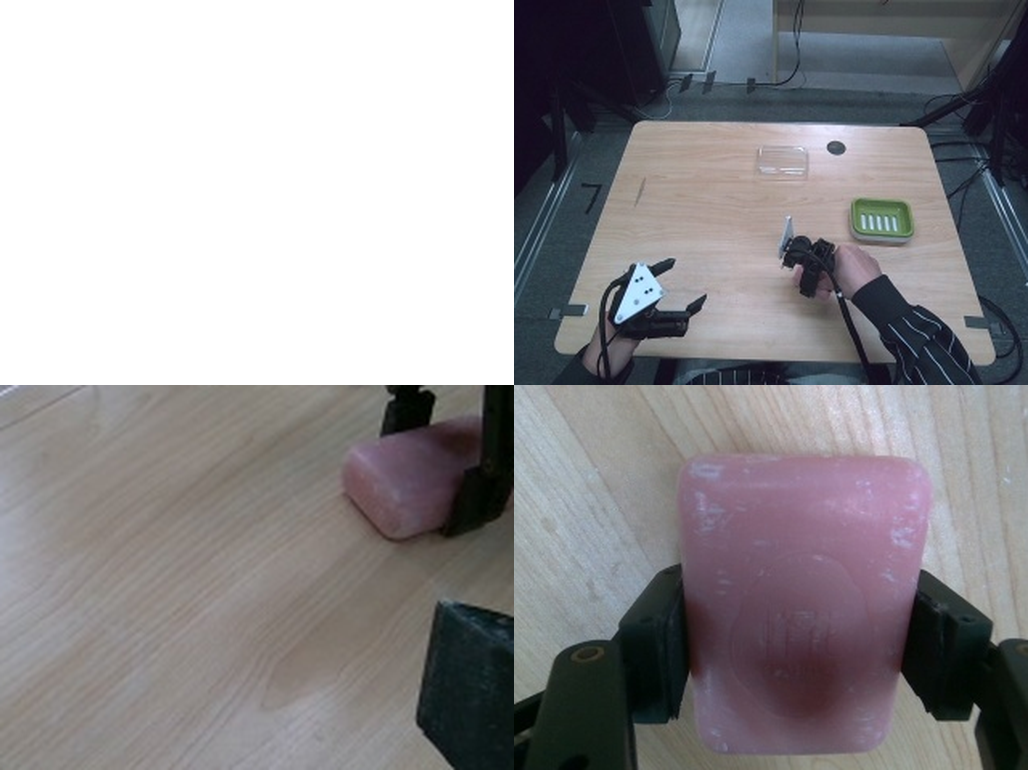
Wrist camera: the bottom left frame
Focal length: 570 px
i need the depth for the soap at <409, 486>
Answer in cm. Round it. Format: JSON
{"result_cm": 30}
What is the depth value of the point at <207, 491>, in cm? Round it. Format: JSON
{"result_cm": 34}
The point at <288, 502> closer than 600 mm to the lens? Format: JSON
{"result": true}
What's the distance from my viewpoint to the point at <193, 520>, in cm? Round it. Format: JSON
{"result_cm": 32}
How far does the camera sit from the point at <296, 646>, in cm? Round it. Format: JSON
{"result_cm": 26}
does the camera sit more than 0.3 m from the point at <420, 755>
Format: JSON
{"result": false}
